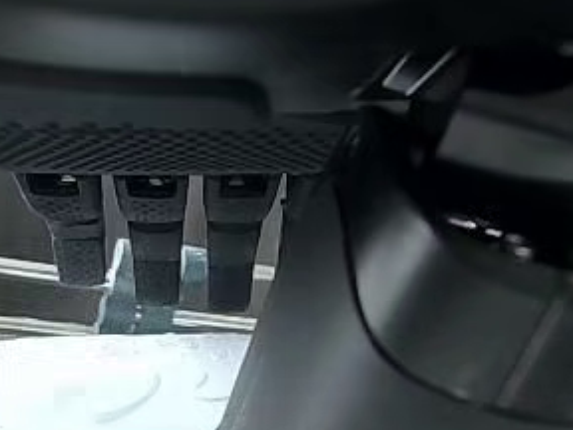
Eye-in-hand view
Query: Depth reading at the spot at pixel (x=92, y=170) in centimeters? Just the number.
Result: 9.1
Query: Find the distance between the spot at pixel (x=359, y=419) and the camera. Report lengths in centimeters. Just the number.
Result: 7.2
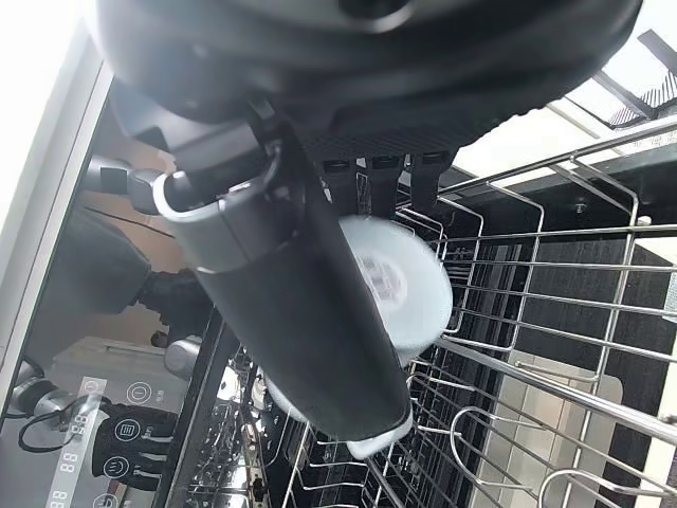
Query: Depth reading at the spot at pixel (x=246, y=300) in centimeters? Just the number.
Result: 6.1
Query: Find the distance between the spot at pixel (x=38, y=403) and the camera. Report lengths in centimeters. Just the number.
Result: 17.7
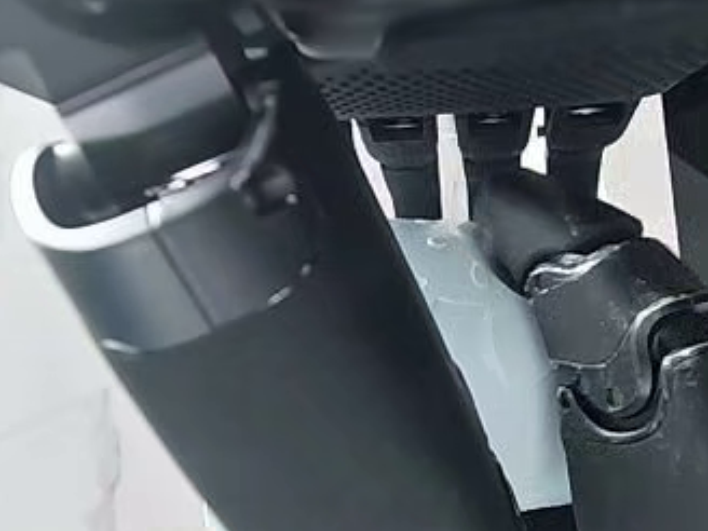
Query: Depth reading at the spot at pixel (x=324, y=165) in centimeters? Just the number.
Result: 6.2
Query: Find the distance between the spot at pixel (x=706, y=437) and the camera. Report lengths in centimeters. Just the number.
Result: 11.3
